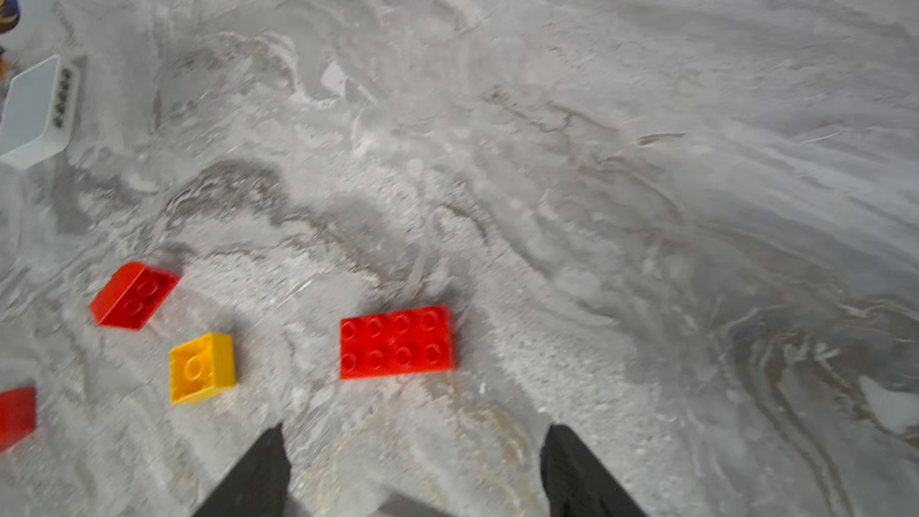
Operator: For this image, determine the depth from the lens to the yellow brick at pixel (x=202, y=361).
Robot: 26.1 cm
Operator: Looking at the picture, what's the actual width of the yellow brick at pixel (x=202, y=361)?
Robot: 4.1 cm
